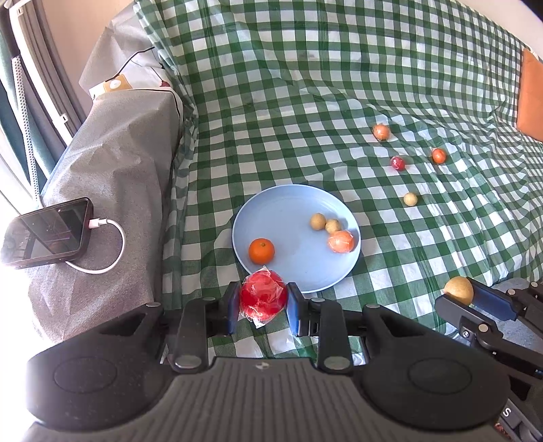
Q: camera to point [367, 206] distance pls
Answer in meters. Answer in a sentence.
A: Point [367, 206] has a depth from the camera of 0.440 meters.
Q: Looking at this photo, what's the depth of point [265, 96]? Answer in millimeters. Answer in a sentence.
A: Point [265, 96] sits 588 millimeters from the camera.
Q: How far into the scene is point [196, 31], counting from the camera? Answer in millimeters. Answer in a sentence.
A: Seen from the camera, point [196, 31] lies at a depth of 472 millimeters.
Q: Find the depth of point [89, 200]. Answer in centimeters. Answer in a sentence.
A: The z-distance from the camera to point [89, 200] is 24.4 centimeters.
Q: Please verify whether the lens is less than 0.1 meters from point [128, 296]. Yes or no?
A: no
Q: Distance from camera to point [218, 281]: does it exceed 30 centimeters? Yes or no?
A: yes
